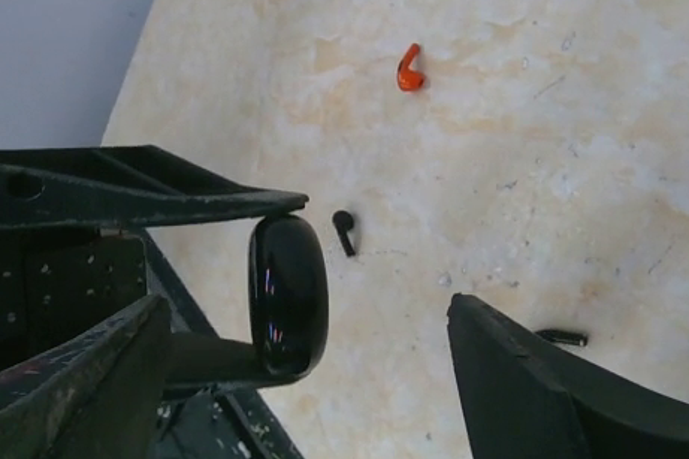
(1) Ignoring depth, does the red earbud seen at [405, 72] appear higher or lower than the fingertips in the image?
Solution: higher
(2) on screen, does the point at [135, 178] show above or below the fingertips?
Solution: above
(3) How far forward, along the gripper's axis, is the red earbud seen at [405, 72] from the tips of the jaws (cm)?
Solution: approx. 23.1 centimetres
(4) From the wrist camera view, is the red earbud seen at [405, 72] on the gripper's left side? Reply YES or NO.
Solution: NO
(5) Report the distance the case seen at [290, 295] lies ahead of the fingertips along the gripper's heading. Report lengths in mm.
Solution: approx. 6 millimetres
